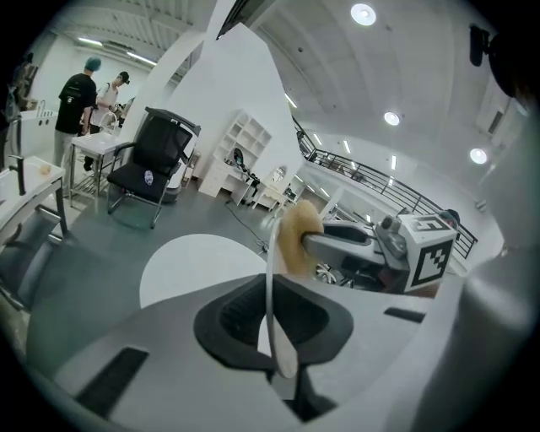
How much distance separates the camera from the point at (299, 241)? (in m) Roughly 0.16 m.
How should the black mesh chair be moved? Hold it firmly by its frame or armrests and keep it upright so the small item on the seat doesn't fall off.
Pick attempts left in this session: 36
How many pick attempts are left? There are 36 pick attempts left.
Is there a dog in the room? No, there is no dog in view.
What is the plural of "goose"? Geese
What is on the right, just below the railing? It is a white block with a black square marker pattern on it.
